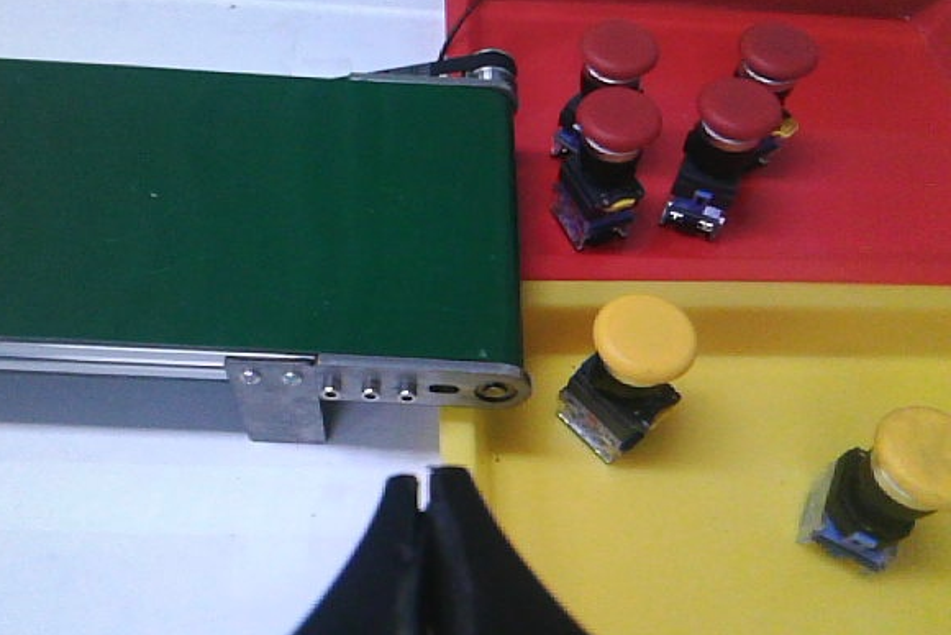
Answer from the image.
To get to the yellow plastic tray seen at (x=664, y=545), does the red tray seen at (x=850, y=205) need to travel up or down in the frame?
down
The red button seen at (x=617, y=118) doesn't move. Which way, right or left, does the red tray seen at (x=850, y=205) need to travel in the image to reach it?
left
Along the camera's axes, how far is it from the red button seen at (x=617, y=118) to the yellow plastic tray seen at (x=664, y=545) in each of left/right, up/down and forward/back?
right by 1.2 cm, down by 18.0 cm, back by 2.9 cm
Can you tell me if the red button is too wide for a gripper that opens to 1.9 cm?
yes
